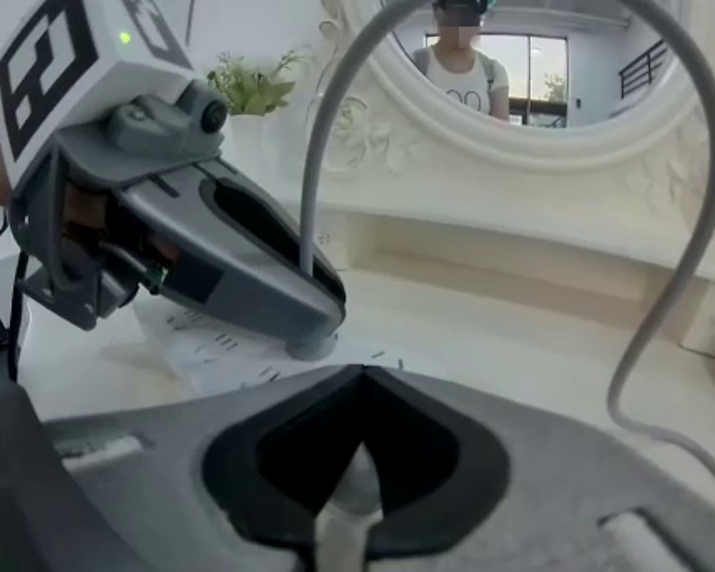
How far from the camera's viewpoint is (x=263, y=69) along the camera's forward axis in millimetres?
303

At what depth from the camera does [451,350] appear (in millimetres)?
185

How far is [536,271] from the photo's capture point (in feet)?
0.93

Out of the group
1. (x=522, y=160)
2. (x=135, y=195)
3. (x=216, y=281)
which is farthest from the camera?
(x=522, y=160)

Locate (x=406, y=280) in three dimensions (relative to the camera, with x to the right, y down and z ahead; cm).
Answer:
(5.7, -0.6, 28.9)

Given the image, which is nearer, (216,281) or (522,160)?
(216,281)

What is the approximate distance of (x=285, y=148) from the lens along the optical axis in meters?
0.41

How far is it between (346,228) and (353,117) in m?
0.17

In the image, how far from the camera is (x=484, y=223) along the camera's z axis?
0.640ft

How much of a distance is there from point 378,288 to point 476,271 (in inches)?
5.41

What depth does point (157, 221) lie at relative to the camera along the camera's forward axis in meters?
0.07

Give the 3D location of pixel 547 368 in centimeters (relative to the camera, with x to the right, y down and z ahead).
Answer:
(14.0, 6.7, 16.0)

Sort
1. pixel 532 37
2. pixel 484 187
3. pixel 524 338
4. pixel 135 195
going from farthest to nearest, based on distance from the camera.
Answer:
pixel 532 37 → pixel 484 187 → pixel 524 338 → pixel 135 195

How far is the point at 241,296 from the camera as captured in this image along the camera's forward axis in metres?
0.09

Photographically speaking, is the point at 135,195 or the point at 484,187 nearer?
the point at 135,195

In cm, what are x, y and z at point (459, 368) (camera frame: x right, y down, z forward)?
(7.0, 5.9, 16.8)

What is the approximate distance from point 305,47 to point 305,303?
0.46 m

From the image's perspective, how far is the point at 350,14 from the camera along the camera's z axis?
0.763 ft

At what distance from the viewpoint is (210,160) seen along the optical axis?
0.12 meters

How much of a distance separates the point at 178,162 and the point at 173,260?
47mm

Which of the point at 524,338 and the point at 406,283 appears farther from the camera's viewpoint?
the point at 406,283

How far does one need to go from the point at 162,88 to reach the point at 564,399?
0.894 ft

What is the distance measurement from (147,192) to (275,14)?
0.54 metres
